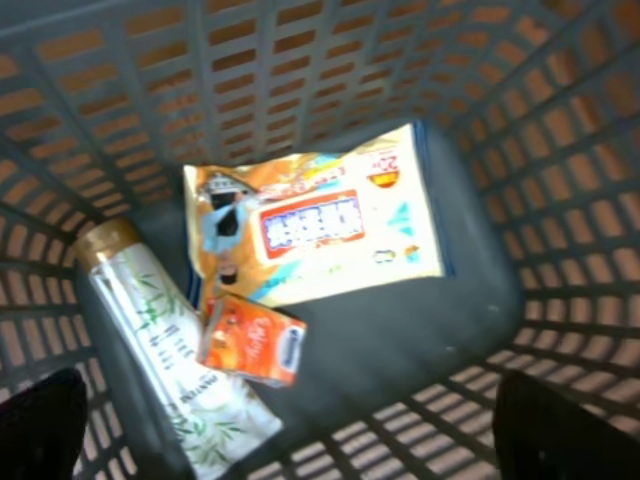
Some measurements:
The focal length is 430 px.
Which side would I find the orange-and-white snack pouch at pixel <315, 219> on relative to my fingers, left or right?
Measured against the claw, the orange-and-white snack pouch at pixel <315, 219> lies right.
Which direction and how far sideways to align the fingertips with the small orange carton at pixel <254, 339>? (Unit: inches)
With respect to the gripper tips, the lateral displacement of the small orange carton at pixel <254, 339> is 0.9 inches left.
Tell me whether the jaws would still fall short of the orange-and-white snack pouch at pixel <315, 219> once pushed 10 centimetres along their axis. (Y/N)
Y
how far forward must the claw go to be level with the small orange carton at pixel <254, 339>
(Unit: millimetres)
For the fingertips to be even with the small orange carton at pixel <254, 339>, the arm must advance 190 millimetres.
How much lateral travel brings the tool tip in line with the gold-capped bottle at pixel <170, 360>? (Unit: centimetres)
The lateral move that lines the hand up with the gold-capped bottle at pixel <170, 360> is 8.5 centimetres left.
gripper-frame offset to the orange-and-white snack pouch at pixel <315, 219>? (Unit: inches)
The hand-frame displacement from the fingertips to the orange-and-white snack pouch at pixel <315, 219> is 1.0 inches right, 2.7 inches down and 10.0 inches forward.
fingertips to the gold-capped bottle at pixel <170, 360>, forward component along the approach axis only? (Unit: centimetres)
Along where the gripper points, the separation between its tips and the gold-capped bottle at pixel <170, 360> is 18.0 centimetres.
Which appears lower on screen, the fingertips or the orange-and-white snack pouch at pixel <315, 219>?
In the picture, the fingertips appear lower than the orange-and-white snack pouch at pixel <315, 219>.
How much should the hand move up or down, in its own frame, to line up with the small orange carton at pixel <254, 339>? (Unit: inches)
The up/down offset of the small orange carton at pixel <254, 339> from the tool axis, in the gripper frame, is 5.4 inches down.
